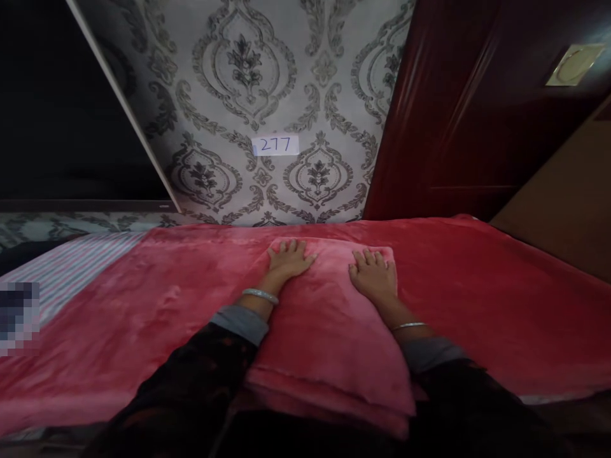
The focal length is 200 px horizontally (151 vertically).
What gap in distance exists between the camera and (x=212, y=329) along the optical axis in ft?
0.92

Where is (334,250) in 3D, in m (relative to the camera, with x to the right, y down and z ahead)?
(0.075, 0.071, 0.529)

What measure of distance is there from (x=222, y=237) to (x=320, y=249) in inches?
13.10

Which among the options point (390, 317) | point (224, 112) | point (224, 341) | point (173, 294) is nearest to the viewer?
point (224, 341)

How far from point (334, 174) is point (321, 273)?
409mm

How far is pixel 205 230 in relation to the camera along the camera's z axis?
0.70 metres

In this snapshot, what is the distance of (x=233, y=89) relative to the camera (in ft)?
1.54

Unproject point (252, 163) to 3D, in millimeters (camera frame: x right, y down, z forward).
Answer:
(-156, -251, 599)

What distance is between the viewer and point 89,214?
692mm

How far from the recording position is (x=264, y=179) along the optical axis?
0.64m

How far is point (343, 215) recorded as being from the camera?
0.77m

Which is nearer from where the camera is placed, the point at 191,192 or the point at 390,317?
the point at 390,317

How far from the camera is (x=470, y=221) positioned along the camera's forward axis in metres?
0.75

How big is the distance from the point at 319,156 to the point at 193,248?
0.51m

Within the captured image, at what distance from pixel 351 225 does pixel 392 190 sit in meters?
0.20

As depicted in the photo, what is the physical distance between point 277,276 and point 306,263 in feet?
0.27

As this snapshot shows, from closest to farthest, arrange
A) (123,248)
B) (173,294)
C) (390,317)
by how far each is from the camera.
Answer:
(390,317) → (173,294) → (123,248)

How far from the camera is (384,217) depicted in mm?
757

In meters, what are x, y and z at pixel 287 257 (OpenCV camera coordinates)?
(-0.042, 0.089, 0.484)

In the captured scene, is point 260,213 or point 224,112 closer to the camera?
point 224,112

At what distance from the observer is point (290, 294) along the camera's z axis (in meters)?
0.39

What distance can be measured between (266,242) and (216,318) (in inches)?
14.12

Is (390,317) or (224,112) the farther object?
(224,112)
